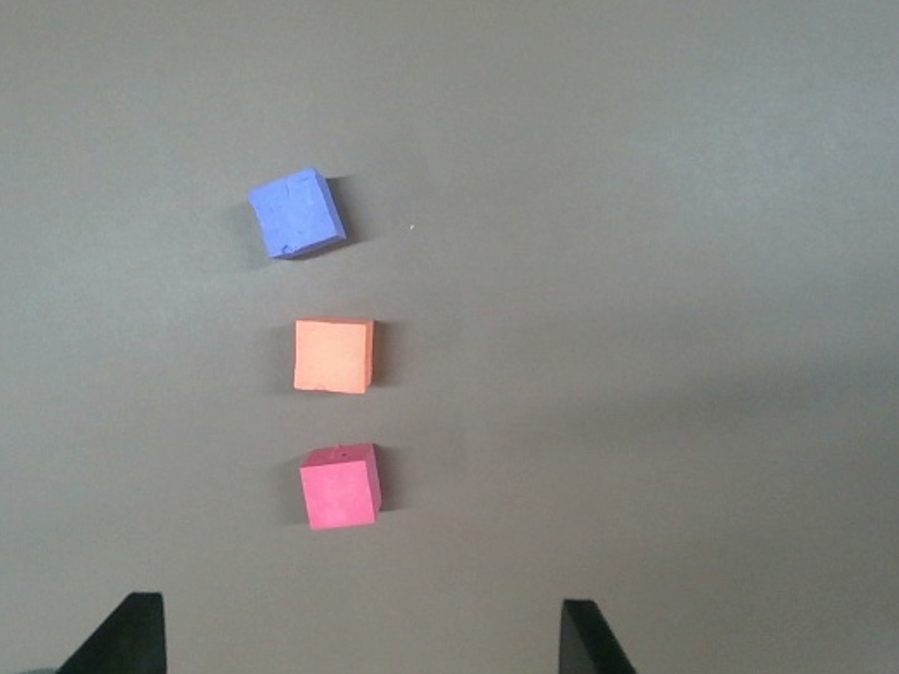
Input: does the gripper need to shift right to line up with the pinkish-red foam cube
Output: No
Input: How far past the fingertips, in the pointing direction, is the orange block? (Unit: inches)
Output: About 16.6 in
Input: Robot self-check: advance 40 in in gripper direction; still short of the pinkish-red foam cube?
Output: No
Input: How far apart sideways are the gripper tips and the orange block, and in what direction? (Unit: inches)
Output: Left: 2.1 in
